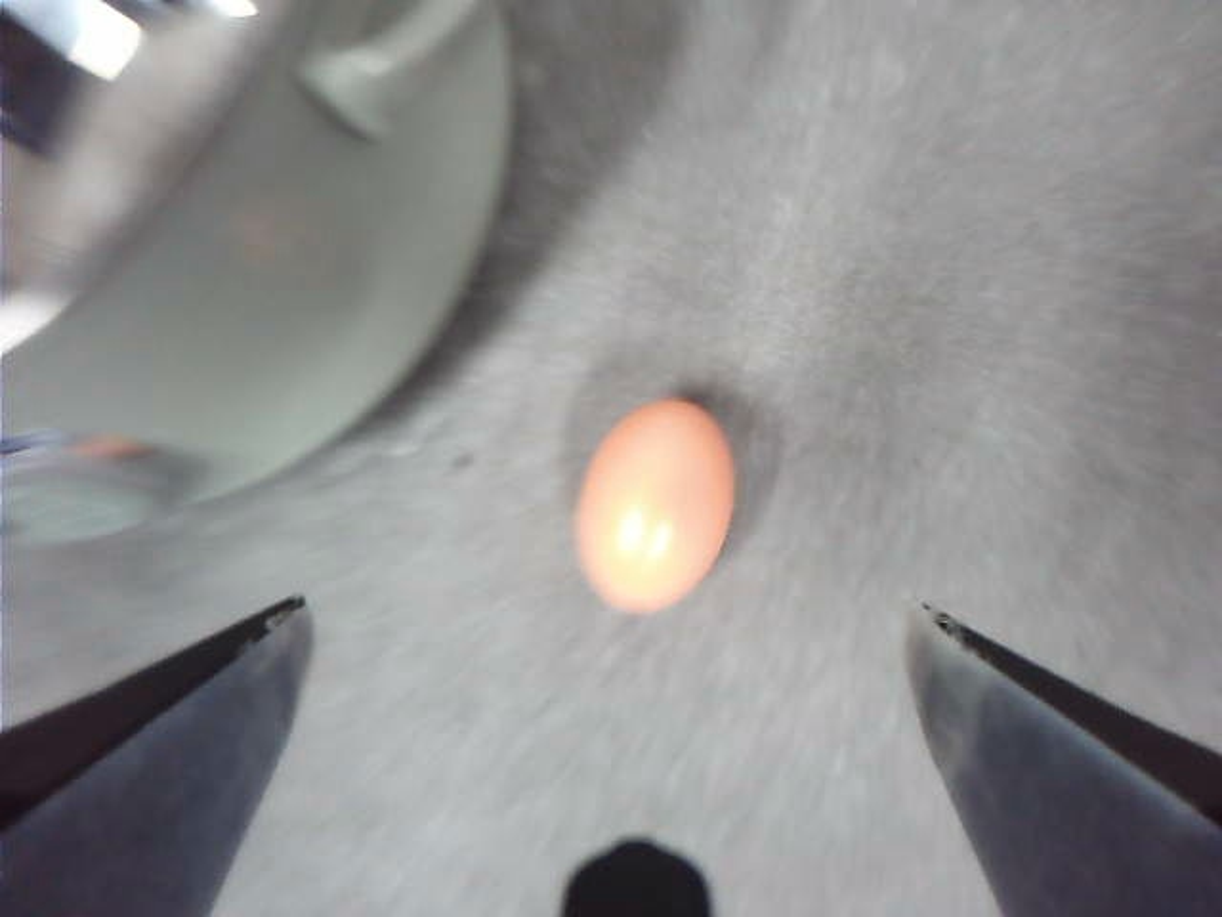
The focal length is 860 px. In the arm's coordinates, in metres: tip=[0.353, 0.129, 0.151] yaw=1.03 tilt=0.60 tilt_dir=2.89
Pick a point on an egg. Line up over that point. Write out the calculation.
Egg: pixel (655, 505)
Where the gripper would land: (703, 627)
Error right in the image ~ -0.009 m
Error up in the image ~ 0.032 m
Image right, in the arm's axes = (cos(yaw), sin(yaw)) = (cos(1.03), sin(1.03)) = (0.515, 0.857)
Image up, in the arm's axes = (-sin(yaw), cos(yaw)) = (-0.857, 0.515)
Move = error right * image right + error up * image up = -0.009 * (0.515, 0.857) + 0.032 * (-0.857, 0.515) = (-0.032, 0.009) m
New position = tip + move = (0.353, 0.129) + (-0.032, 0.009) = (0.321, 0.138) m
Length of the move = sqrt((-0.032)**2 + 0.009**2) = 0.033 m
Lined up already (within 0.02 m)? 0.033 >= 0.02, so no
